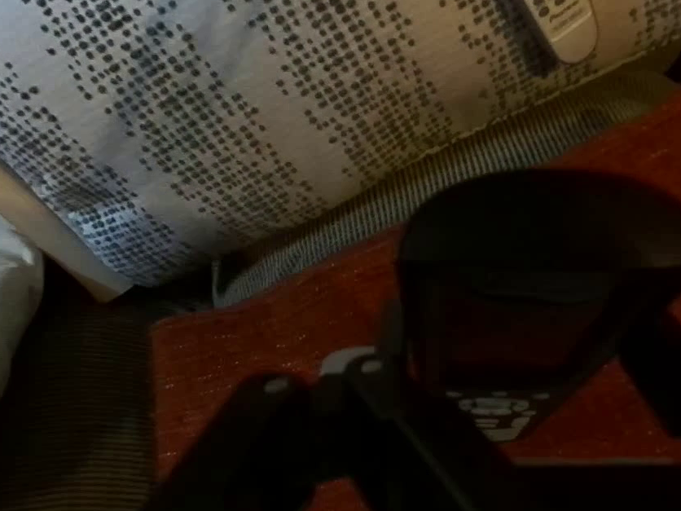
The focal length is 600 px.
I'm trying to figure out if the surface at (665, 19) or the surface at (63, 352) is closer to the camera. Which?
(a) the surface at (63, 352) (b) the surface at (665, 19)
-> (b) the surface at (665, 19)
Could you work out the distance between the surface at (186, 481) and the surface at (63, 352)?
(a) 52.3 cm (b) 112.7 cm
-> (a) 52.3 cm
Work out whether the surface at (137, 476) or the surface at (186, 481) is the more distant one.
(a) the surface at (186, 481) (b) the surface at (137, 476)
-> (b) the surface at (137, 476)
